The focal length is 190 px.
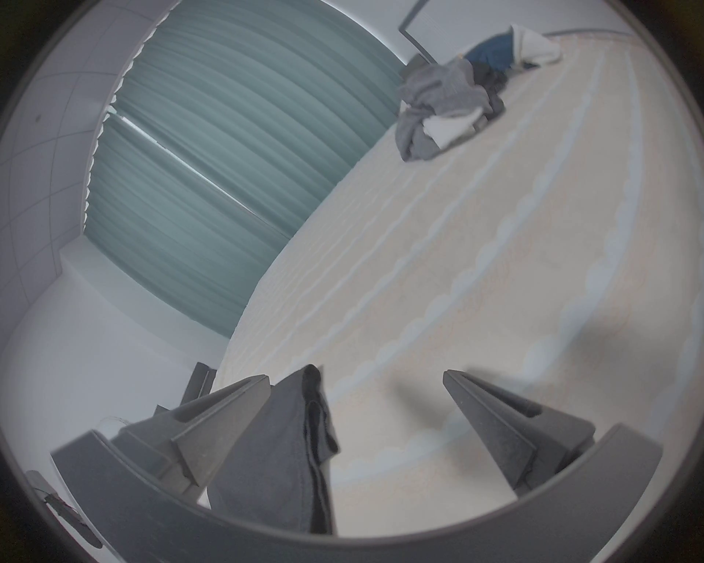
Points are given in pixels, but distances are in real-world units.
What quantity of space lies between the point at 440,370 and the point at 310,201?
1.559 meters

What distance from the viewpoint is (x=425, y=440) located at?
89 mm

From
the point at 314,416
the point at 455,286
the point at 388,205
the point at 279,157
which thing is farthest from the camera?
the point at 279,157

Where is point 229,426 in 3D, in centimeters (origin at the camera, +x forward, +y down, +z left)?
(5.5, 5.7, 4.8)

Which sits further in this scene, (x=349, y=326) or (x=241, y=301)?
(x=241, y=301)

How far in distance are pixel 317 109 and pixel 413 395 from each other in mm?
1656

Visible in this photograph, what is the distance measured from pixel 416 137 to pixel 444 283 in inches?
12.72

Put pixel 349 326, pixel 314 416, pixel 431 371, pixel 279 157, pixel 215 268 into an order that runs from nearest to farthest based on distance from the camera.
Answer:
pixel 431 371, pixel 314 416, pixel 349 326, pixel 279 157, pixel 215 268

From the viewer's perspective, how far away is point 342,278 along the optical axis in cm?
28.8

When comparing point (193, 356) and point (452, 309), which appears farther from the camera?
point (193, 356)

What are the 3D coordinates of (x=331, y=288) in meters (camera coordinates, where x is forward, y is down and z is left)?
(0.300, 0.010, 0.031)

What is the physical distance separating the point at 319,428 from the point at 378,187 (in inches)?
17.55

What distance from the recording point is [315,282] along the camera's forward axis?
0.370 m

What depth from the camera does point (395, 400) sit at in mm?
120

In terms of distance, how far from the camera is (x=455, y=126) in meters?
0.219

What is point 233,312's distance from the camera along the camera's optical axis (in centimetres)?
193.4

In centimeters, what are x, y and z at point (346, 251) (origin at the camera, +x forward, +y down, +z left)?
(33.7, -5.5, 0.8)

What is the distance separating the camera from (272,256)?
5.441 feet

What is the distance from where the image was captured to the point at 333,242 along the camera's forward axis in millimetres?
422

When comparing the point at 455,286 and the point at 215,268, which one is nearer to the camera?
the point at 455,286

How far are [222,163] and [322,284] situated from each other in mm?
1573

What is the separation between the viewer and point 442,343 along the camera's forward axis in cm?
12.0

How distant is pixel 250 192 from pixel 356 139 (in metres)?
0.929
